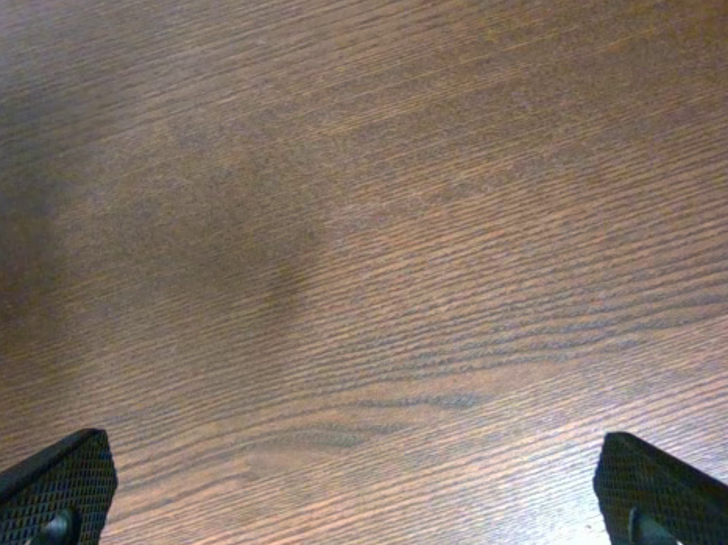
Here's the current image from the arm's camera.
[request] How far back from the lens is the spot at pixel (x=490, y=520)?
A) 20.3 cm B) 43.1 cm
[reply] A)
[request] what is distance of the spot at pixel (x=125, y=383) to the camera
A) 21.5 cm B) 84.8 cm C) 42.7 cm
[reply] A)
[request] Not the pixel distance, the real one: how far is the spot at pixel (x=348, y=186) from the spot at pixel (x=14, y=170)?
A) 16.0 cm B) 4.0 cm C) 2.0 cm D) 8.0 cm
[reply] A)
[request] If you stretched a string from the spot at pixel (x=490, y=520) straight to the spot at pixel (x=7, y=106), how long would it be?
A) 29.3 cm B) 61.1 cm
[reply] A)
